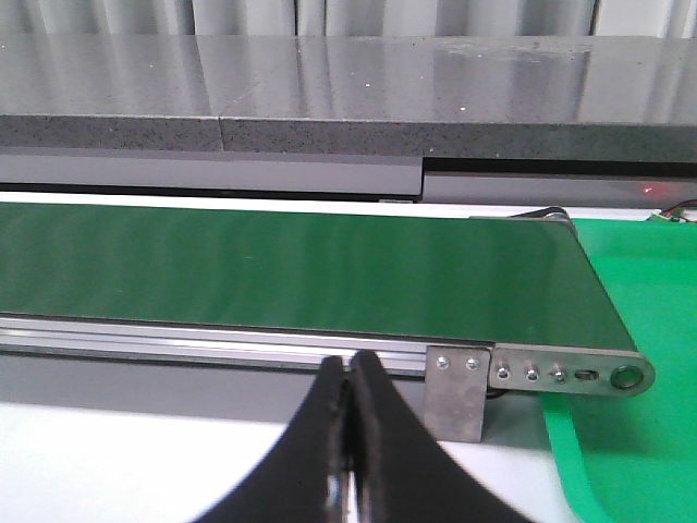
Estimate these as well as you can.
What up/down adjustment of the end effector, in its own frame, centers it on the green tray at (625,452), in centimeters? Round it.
14 down
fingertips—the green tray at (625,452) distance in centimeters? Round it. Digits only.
26
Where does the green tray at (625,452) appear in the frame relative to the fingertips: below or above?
below
